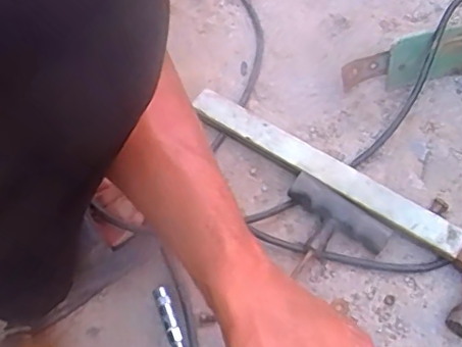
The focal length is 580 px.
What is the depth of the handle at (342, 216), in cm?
51.1
